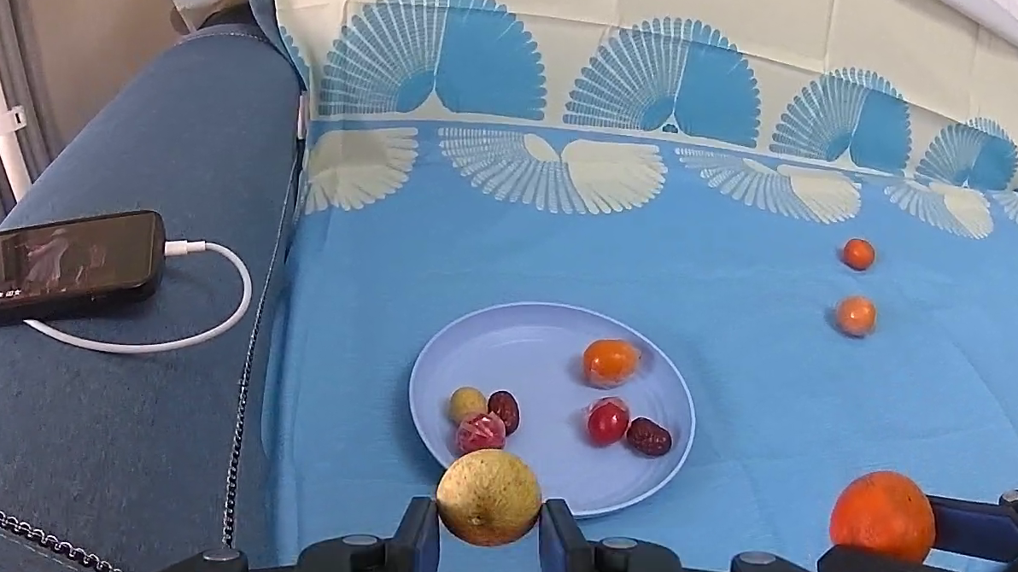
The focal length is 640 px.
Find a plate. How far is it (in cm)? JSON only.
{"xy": [525, 349], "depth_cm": 49.0}
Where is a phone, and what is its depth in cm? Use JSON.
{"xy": [70, 268], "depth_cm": 26.8}
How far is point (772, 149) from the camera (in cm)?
79.2
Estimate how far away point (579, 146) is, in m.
0.741
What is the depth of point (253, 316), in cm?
43.0
